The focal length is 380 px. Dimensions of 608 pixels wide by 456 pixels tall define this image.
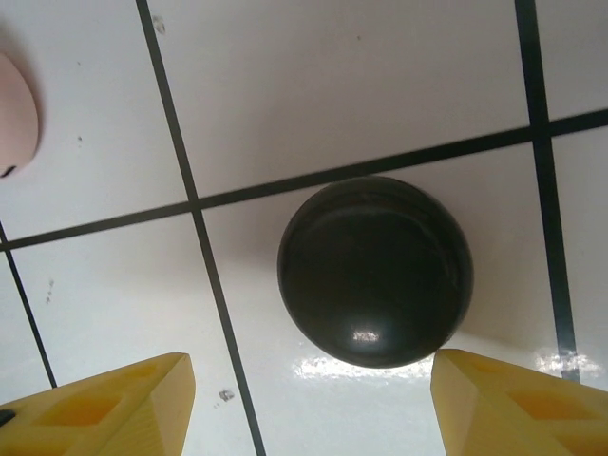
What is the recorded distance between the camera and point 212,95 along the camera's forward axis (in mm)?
113

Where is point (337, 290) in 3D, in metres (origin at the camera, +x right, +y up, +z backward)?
(0.009, -0.015, -0.096)

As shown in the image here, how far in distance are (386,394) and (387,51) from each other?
3.87 inches

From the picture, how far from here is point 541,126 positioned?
8.7 cm

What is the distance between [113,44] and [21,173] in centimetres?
6.8

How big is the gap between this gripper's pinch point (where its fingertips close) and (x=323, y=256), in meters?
0.029

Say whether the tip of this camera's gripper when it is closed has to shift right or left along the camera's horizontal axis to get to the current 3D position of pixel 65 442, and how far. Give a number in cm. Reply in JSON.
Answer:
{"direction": "left", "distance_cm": 3.9}

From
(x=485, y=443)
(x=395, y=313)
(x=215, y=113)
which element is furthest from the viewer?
(x=215, y=113)

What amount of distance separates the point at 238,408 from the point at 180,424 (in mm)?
53

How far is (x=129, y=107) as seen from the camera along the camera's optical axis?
124 millimetres

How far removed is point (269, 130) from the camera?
0.360 feet

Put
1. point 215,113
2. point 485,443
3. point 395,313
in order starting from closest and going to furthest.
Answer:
point 485,443 < point 395,313 < point 215,113

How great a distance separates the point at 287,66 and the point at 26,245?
0.133 meters

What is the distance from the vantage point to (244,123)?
0.112 m

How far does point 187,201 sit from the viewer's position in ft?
0.408

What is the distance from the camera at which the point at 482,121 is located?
3.59 inches

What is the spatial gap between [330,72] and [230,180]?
4.3cm

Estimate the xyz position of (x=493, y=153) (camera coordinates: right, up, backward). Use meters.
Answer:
(0.047, 0.019, -0.092)

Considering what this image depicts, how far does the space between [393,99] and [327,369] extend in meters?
0.083

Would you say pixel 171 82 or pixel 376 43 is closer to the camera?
pixel 376 43

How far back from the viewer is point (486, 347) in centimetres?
10.2

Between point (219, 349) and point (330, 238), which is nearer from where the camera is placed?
point (330, 238)

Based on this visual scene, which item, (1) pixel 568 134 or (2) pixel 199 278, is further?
(2) pixel 199 278

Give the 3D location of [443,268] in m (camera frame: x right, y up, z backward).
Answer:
(0.033, -0.009, -0.089)

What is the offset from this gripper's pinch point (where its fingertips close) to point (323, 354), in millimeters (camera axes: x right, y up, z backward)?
(4, -5, -27)

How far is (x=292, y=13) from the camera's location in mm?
101

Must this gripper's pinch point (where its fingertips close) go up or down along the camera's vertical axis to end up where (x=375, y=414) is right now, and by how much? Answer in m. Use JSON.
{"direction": "down", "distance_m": 0.023}
